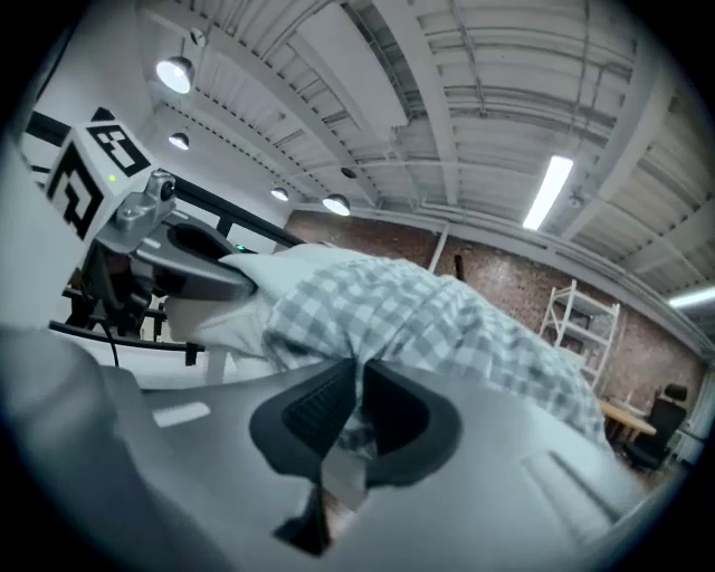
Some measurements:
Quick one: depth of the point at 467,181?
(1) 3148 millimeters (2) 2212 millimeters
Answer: (2) 2212 millimeters
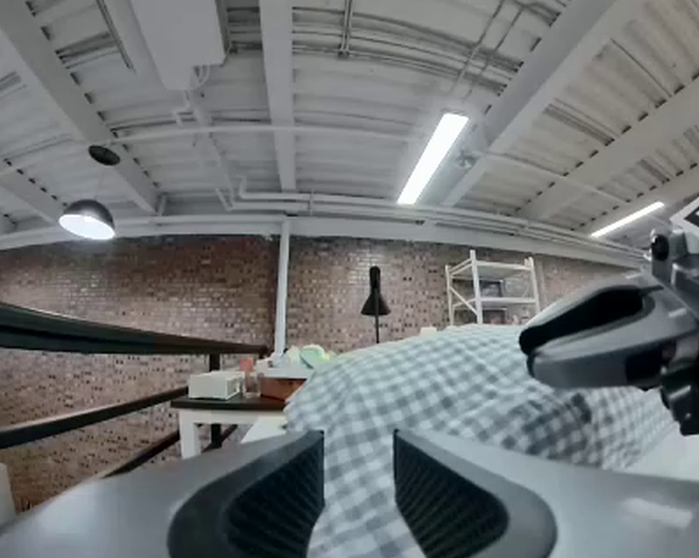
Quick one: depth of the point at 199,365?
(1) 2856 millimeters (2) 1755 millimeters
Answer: (1) 2856 millimeters
